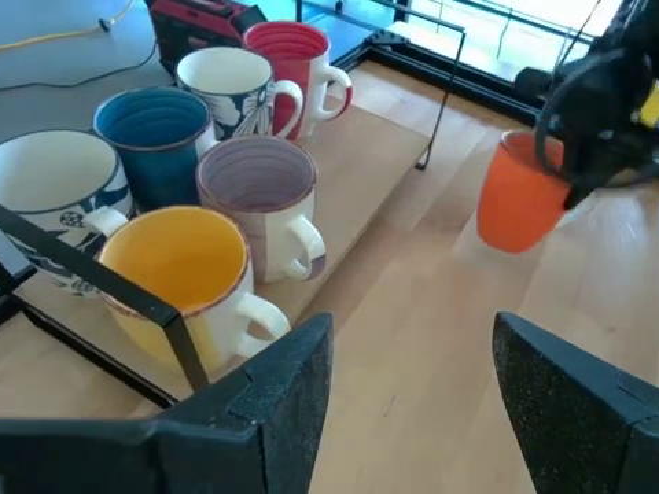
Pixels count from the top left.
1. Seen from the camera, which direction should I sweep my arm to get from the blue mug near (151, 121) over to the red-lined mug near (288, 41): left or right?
right
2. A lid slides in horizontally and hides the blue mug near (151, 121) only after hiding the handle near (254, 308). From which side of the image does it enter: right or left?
right
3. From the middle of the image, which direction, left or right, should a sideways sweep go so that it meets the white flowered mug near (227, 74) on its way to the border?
left
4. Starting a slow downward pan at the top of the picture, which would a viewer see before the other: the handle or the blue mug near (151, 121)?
the blue mug
